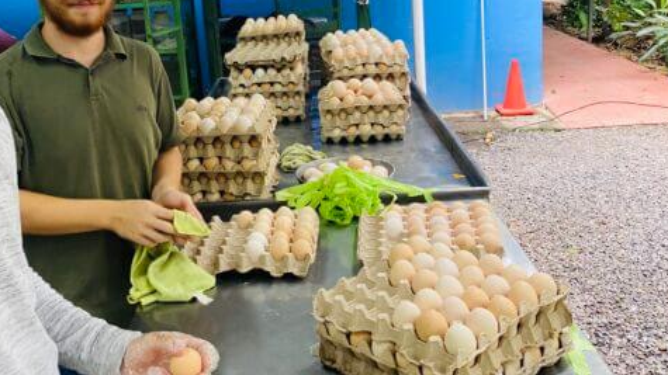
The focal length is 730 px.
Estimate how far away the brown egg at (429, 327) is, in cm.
187.0
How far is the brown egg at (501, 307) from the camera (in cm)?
195.1
